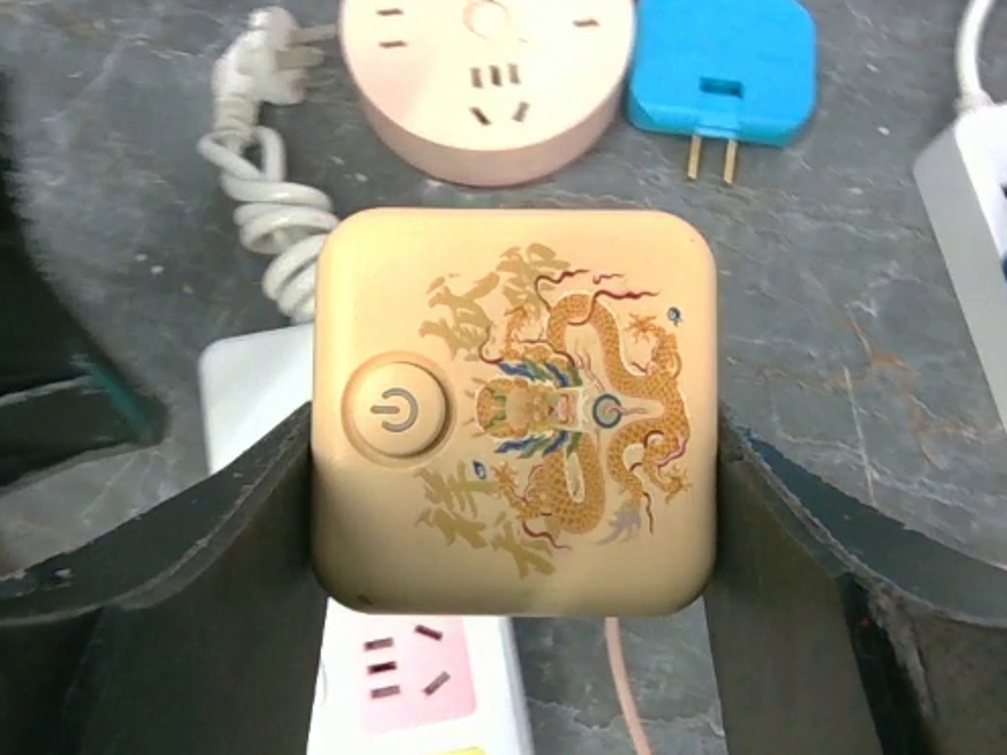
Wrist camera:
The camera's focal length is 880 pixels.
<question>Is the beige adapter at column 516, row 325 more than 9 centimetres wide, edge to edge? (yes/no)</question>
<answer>No.</answer>
